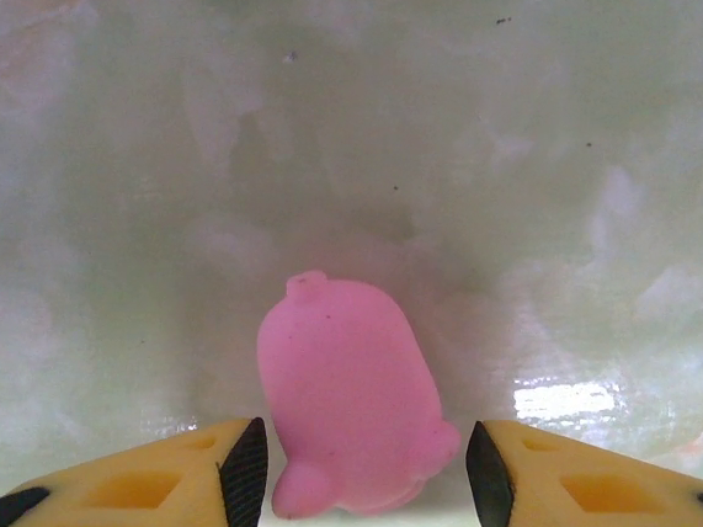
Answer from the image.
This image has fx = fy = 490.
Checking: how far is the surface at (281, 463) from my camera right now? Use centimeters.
10.9
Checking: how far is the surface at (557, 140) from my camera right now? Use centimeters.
9.9
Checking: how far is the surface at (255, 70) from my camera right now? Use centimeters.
9.7
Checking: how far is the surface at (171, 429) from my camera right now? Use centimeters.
10.7
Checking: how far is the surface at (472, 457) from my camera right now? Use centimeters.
9.6
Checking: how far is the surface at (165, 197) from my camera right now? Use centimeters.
10.1
